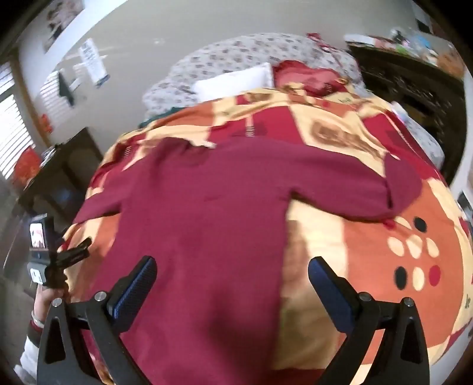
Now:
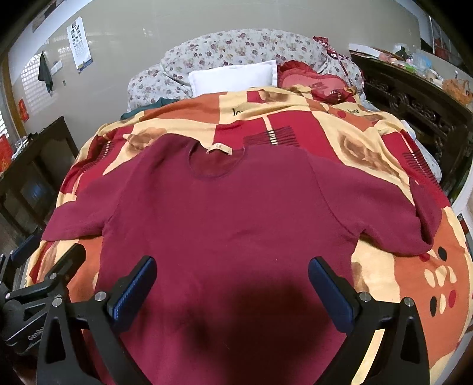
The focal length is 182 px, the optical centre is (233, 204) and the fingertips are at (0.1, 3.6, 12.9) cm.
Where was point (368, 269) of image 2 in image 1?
[308, 228]
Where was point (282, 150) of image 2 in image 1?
[251, 139]
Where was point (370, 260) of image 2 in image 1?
[310, 219]
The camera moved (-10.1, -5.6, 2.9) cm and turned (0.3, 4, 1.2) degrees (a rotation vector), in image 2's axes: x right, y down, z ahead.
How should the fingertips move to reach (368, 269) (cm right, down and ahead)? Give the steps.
In image 1: (308, 228)
Lens distortion: too large to triangulate
Depth by eye ≈ 17.0 cm
Right of the camera ≈ 16.9 cm
Down from the camera ≈ 8.2 cm
From the fingertips = (right, down, depth) - fingertips = (16.9, 8.2, 17.0) - (0.1, 3.6, 12.9) = (16.8, 4.6, 4.1) cm
Between the fingers? no
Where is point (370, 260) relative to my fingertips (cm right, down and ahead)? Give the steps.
In image 1: (310, 219)
Lens distortion: too large to triangulate
Depth by eye ≈ 17.5 cm
Right of the camera ≈ 17.4 cm
Down from the camera ≈ 7.1 cm
From the fingertips = (right, down, depth) - fingertips = (17.4, 7.1, 17.5) - (0.1, 3.6, 12.9) = (17.3, 3.5, 4.6) cm
Between the fingers? no
